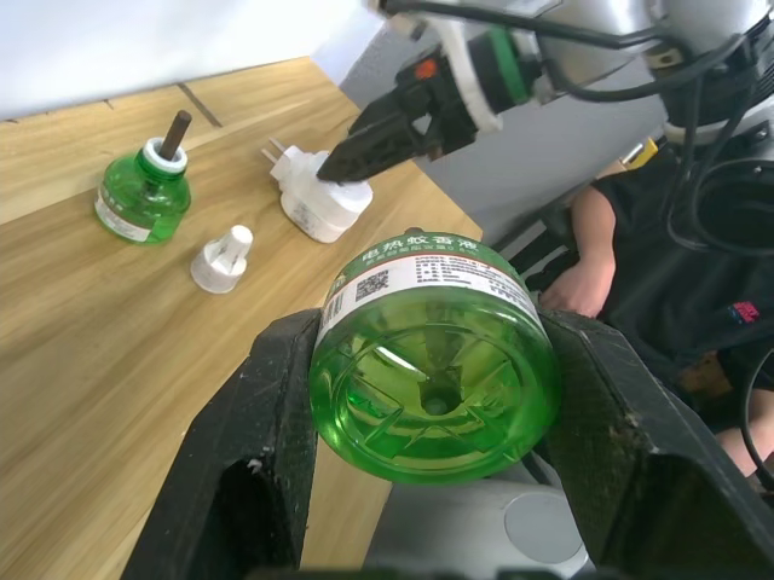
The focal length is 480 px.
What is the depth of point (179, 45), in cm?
34.1
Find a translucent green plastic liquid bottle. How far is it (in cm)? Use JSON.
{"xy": [434, 351], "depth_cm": 7.9}
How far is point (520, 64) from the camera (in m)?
0.260
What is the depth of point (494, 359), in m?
0.079
